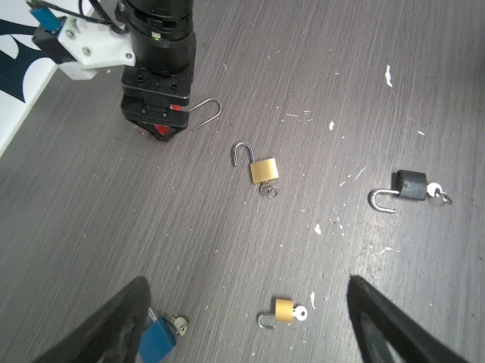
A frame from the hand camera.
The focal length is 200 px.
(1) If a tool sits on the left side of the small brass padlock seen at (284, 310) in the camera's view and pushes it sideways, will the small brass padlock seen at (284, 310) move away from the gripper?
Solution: yes
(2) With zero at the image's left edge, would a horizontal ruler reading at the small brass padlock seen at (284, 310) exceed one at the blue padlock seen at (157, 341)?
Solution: yes
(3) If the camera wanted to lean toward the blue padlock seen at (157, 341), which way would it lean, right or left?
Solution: left
